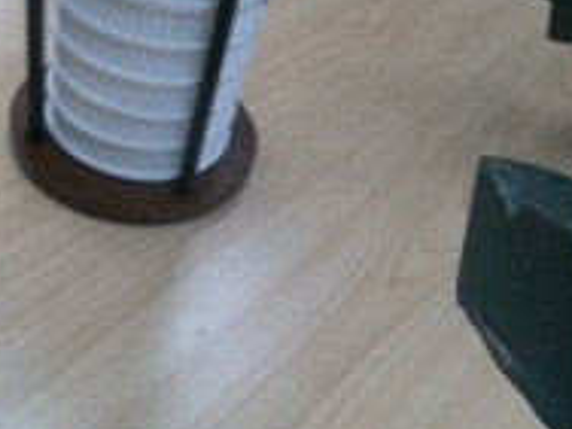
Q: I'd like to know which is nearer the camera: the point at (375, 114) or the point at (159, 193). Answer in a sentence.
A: Of the point at (375, 114) and the point at (159, 193), the shallower in depth is the point at (159, 193).
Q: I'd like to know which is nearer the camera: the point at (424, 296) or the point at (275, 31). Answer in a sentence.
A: Of the point at (424, 296) and the point at (275, 31), the shallower in depth is the point at (424, 296).
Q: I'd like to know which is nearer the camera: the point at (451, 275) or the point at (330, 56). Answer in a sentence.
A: Of the point at (451, 275) and the point at (330, 56), the shallower in depth is the point at (451, 275).
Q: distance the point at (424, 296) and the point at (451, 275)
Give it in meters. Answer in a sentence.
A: A straight line from the point at (424, 296) to the point at (451, 275) would be 0.020 m long.
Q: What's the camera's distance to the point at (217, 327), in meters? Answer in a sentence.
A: The point at (217, 327) sits 0.231 m from the camera.
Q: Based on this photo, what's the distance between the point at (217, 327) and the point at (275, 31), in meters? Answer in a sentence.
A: The segment joining the point at (217, 327) and the point at (275, 31) has a length of 0.220 m.
